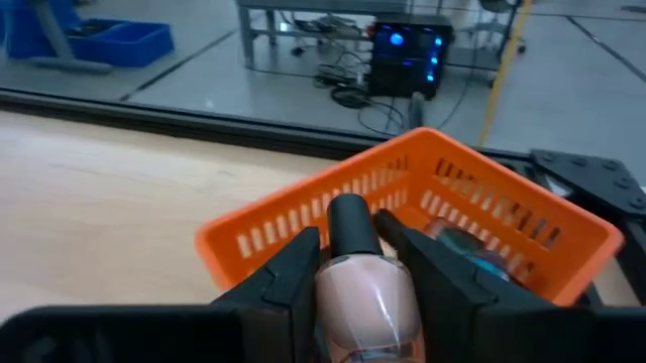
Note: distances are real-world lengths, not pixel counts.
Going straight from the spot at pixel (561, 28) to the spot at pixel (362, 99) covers two hundred eighty-three centimetres.
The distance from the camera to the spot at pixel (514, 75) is two hundred fifty-two centimetres.
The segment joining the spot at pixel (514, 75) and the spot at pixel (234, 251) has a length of two hundred ninety-five centimetres.
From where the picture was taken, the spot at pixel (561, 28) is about three hundred forty-six centimetres away.
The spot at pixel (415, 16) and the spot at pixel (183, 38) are two hundred thirty centimetres apart.
